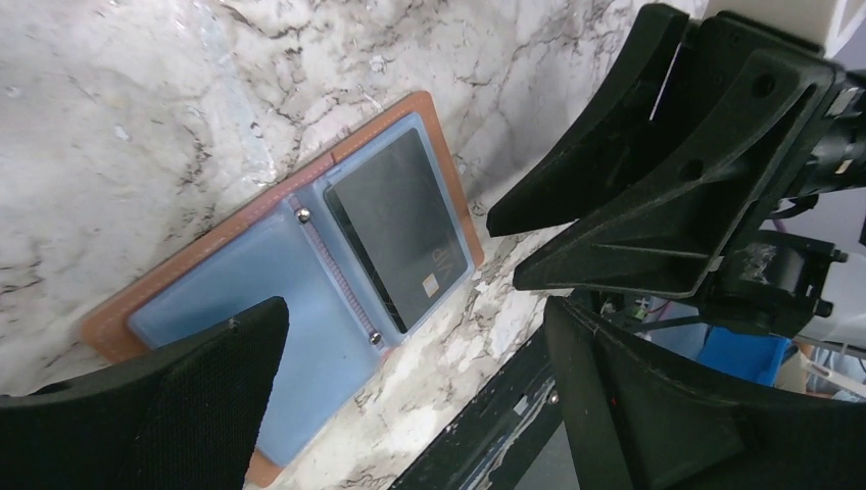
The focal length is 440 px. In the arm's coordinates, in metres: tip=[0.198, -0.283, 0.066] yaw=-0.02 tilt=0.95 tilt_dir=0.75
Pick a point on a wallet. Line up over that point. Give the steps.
Wallet: pixel (352, 242)
Going straight down, the gripper lands at: (331, 272)
Gap right in the picture ≈ 0.011 m
Gap up in the picture ≈ 0.011 m
Picture right, in the arm's axes = (cos(yaw), sin(yaw)) = (cos(-0.02), sin(-0.02)) = (1.000, -0.020)
Picture up, in the arm's axes = (-sin(yaw), cos(yaw)) = (0.020, 1.000)
Move = gap right × picture right + gap up × picture up = 0.011 × (1.000, -0.020) + 0.011 × (0.020, 1.000) = (0.011, 0.011) m
New position = tip + move = (0.198, -0.283) + (0.011, 0.011) = (0.209, -0.272) m
Distance to move = √(0.011² + 0.011²) = 0.016 m
Already lined up (within 0.02 m)? 0.016 < 0.02, so yes
